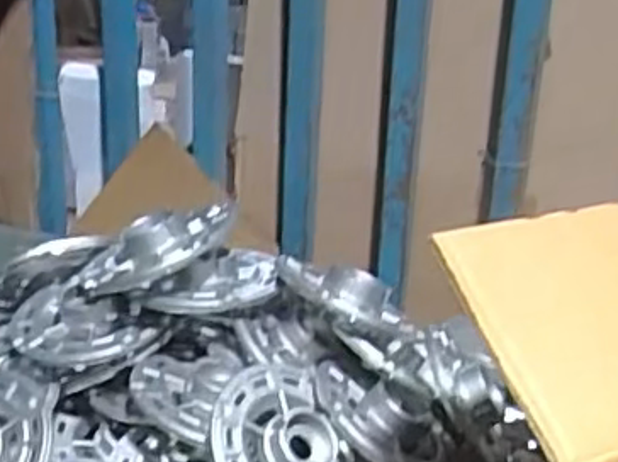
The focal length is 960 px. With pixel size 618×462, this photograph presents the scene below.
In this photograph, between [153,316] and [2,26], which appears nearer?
[153,316]

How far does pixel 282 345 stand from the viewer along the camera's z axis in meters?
0.618

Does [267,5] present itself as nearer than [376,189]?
No

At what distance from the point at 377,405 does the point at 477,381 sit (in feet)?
0.253

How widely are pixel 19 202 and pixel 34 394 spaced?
70.2 cm

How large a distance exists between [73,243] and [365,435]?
0.815ft

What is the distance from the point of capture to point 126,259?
62.6cm

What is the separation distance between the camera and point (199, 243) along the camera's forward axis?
61.1 centimetres

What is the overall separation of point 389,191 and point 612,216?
534 millimetres

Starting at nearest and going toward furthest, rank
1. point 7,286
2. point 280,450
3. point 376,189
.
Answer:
point 280,450, point 7,286, point 376,189

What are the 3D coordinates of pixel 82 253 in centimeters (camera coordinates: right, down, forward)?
(-15.7, 1.6, 66.7)

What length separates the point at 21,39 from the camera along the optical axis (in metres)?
1.149

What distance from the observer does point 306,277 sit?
62.6 centimetres

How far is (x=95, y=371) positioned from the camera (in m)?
0.610

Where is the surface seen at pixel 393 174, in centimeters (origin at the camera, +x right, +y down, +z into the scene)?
(8.8, -5.9, 102.0)

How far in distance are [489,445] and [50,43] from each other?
0.774 m

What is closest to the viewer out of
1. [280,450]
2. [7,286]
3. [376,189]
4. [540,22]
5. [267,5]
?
[280,450]

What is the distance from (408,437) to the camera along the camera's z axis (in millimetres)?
588

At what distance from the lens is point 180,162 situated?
45.40 inches

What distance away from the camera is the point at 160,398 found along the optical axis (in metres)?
0.582

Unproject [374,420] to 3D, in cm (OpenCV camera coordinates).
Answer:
(4.0, 11.7, 58.4)

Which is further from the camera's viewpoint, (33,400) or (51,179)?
(51,179)

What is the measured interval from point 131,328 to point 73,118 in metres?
0.658
